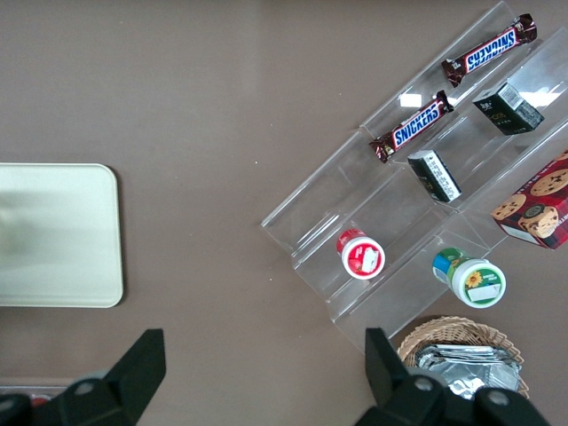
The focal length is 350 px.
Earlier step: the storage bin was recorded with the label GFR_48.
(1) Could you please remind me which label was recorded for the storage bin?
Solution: GFR_48
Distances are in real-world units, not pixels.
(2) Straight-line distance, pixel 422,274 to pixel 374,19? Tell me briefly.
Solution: They're about 40.8cm apart.
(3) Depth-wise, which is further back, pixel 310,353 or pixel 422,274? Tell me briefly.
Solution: Farther: pixel 310,353
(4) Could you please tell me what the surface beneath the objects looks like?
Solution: It is a smooth, plain brownish-grey surface.
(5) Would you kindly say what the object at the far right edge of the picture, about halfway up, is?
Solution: It is a dark red box with pictures of chocolate chip cookies on it.
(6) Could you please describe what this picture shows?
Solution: A clear tiered stand holds chocolate bars, small boxes and round containers, with a pale tray to the left, a wicker basket holding a foil-like packet below, and black gripper parts along the bottom edge.
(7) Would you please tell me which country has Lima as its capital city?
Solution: Peru
